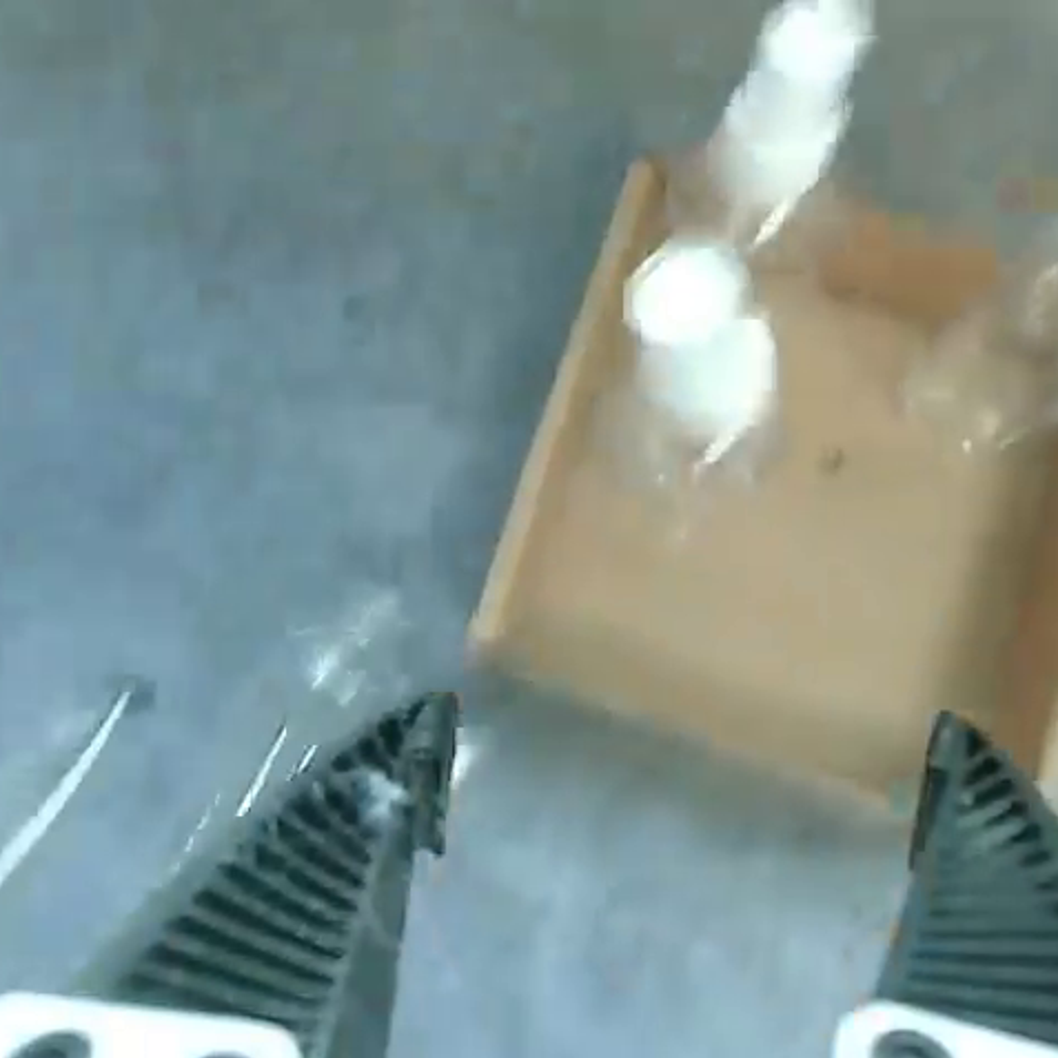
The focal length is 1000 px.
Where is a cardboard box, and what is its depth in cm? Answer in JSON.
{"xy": [897, 582], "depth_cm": 29.6}
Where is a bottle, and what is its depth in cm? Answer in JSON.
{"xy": [748, 178], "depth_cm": 21.5}
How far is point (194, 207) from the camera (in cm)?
32.9
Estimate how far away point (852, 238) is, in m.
0.289
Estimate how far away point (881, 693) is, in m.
0.290
